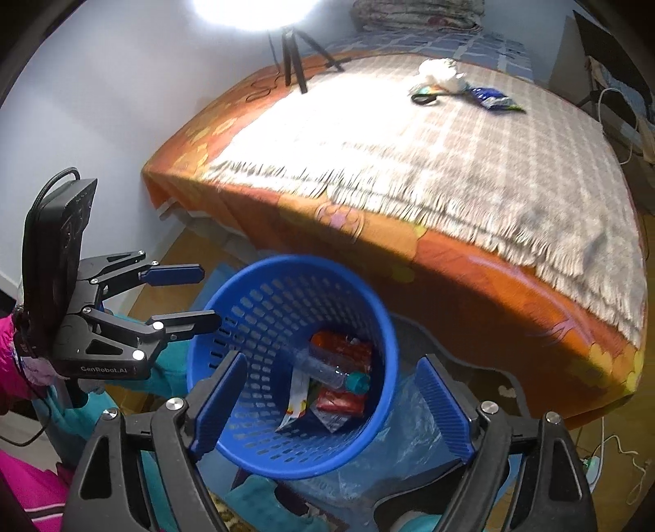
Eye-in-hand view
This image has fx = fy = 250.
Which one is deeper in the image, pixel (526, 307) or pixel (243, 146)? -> pixel (243, 146)
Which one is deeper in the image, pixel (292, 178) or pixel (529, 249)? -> pixel (292, 178)
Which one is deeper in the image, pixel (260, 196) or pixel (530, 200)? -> pixel (260, 196)
